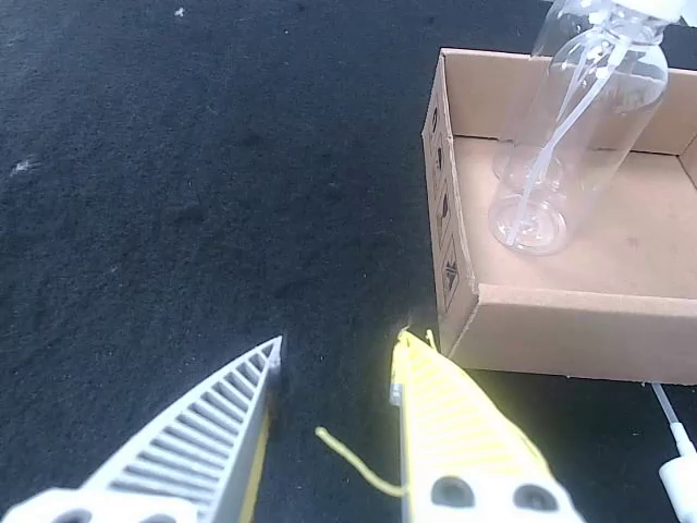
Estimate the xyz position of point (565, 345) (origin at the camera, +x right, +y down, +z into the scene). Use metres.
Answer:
(0.083, 0.033, 0.180)

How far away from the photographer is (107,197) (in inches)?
9.22

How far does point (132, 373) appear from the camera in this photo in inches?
7.36

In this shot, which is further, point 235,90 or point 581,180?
point 235,90

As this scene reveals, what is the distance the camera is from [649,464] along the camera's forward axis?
0.596 feet

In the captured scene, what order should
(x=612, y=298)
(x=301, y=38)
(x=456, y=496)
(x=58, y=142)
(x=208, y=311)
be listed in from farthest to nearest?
(x=301, y=38)
(x=58, y=142)
(x=208, y=311)
(x=612, y=298)
(x=456, y=496)

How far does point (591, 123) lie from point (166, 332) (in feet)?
0.592

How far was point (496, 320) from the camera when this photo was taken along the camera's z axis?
0.168 metres

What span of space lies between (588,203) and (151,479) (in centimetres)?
20.7

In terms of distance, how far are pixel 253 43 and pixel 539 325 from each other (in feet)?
0.818

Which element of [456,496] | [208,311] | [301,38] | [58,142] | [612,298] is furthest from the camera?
[301,38]

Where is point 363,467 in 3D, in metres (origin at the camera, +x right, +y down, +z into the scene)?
(0.010, 0.076, 0.176)

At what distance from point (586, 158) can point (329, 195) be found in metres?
0.114

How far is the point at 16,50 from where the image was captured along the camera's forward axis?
296 mm

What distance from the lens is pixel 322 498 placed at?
17.0 cm

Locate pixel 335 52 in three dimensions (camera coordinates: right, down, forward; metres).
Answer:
(0.000, -0.129, 0.317)

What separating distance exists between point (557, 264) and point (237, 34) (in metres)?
0.239

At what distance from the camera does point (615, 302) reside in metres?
0.161

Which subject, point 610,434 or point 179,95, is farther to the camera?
point 179,95

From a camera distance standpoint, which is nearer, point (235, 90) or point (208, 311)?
point (208, 311)

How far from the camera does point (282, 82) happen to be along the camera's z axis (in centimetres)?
29.6

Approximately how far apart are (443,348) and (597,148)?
97mm

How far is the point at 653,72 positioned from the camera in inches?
6.58
